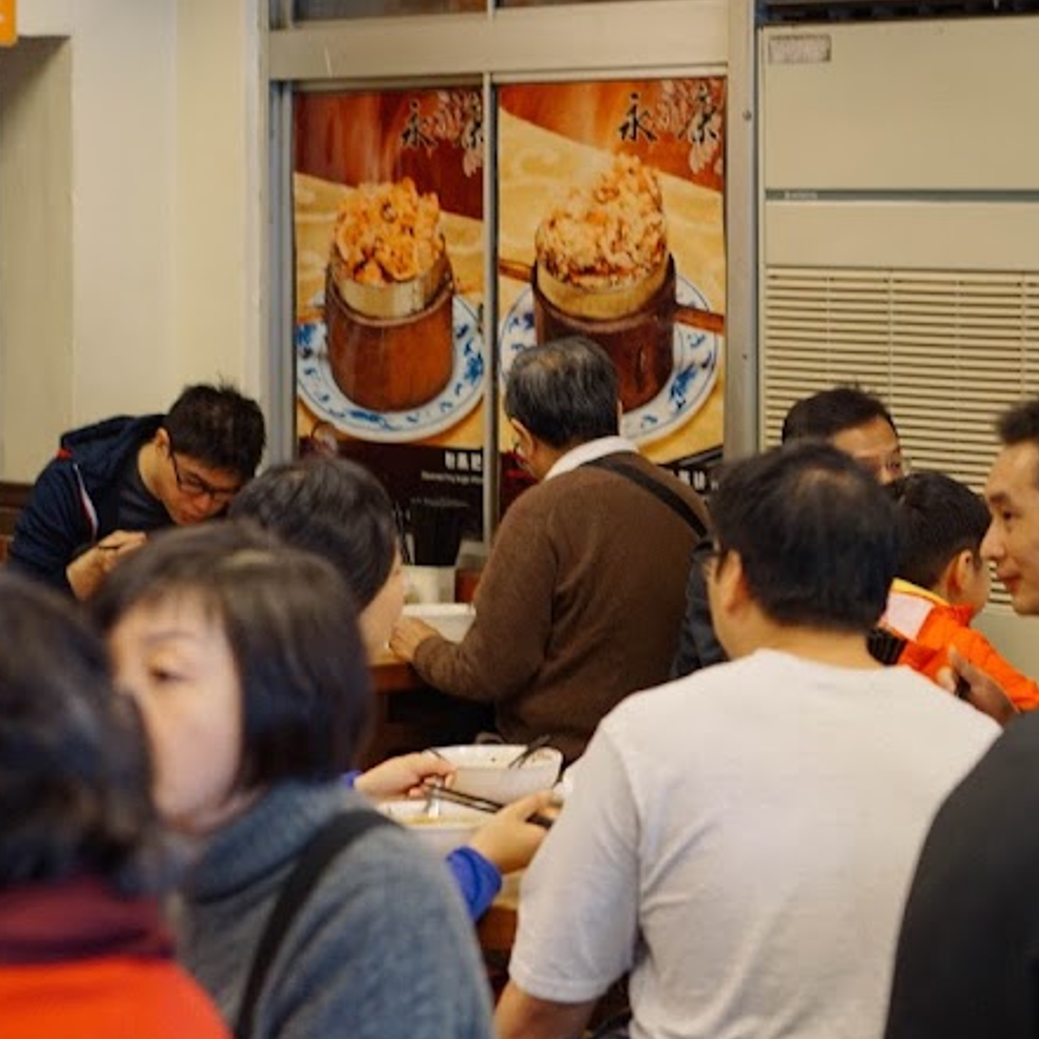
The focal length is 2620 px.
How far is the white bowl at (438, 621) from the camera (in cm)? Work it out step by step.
Edge pixels: (402, 616), (473, 619)
True size ≈ 16.4 cm
Apparent size = sqrt((473 - 402)^2 + (619 - 616)^2) = 71 px
Distance from the camera = focal length * true size / apparent size = 2620 * 16.4 / 71 = 605.2 cm
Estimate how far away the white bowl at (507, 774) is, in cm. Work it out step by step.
Edge pixels: (436, 754), (562, 760)
True size ≈ 19.1 cm
Apparent size = sqrt((562 - 436)^2 + (760 - 754)^2) = 126 px
Distance from the camera = focal length * true size / apparent size = 2620 * 19.1 / 126 = 397.2 cm
